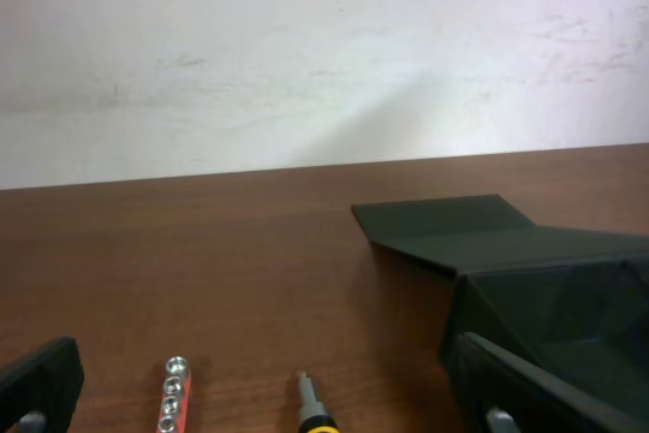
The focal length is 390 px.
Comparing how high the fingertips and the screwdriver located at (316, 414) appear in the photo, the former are higher.
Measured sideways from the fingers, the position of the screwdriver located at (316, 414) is 1.2 inches right.
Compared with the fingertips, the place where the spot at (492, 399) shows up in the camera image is lower.
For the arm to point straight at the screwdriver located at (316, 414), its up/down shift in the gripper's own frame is 5.6 inches down.
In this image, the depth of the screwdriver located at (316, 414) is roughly 9.4 inches.
